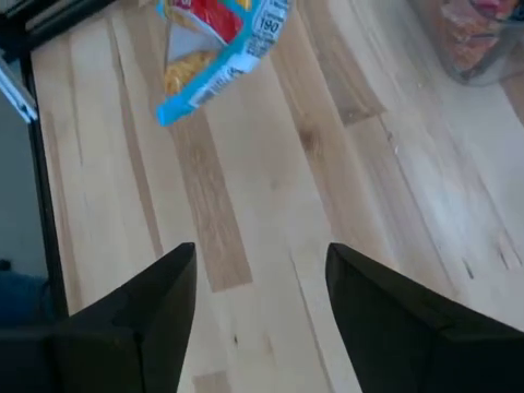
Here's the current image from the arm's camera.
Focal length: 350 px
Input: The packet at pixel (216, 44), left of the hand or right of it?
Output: left
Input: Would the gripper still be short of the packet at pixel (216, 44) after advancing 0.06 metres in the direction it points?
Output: yes
